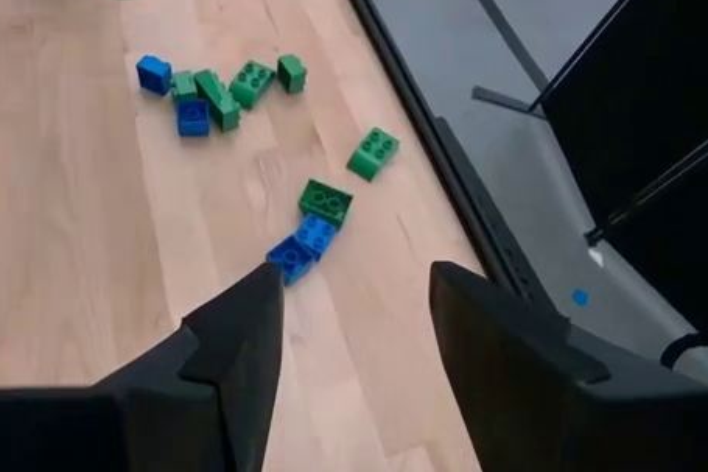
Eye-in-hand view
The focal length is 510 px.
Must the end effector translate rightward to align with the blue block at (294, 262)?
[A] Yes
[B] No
B

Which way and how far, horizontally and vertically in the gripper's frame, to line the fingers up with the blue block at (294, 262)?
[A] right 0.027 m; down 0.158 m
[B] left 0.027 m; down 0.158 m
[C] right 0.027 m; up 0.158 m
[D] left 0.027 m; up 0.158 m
B

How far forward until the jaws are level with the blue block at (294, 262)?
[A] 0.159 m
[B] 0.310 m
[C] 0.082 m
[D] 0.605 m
B

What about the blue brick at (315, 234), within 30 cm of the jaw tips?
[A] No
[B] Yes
A

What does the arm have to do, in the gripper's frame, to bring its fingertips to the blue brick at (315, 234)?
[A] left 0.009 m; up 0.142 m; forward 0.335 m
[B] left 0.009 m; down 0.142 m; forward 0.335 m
B

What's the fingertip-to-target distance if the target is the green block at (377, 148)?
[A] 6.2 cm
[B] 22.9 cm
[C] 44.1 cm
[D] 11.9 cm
C

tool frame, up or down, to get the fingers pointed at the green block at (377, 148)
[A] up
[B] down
B

